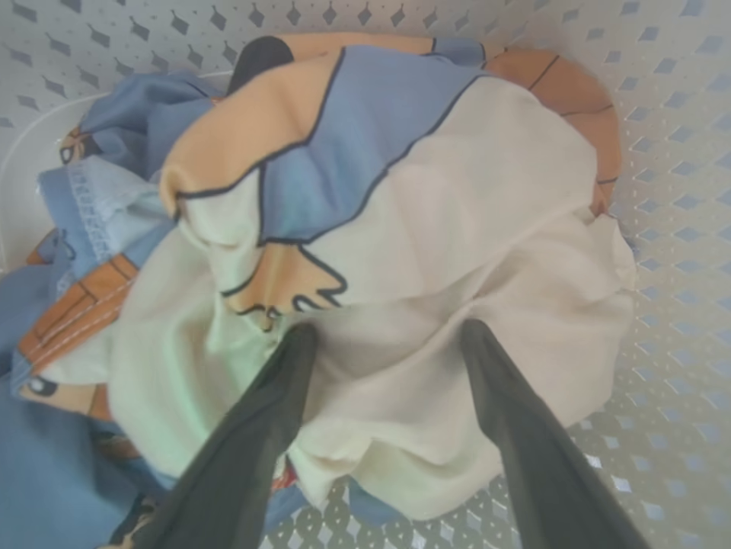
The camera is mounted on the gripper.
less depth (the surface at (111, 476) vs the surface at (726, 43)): the surface at (726, 43)
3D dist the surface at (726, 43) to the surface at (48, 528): 22cm
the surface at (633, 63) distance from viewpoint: 10cm
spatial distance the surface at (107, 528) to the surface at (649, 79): 21cm
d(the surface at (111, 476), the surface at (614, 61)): 20cm
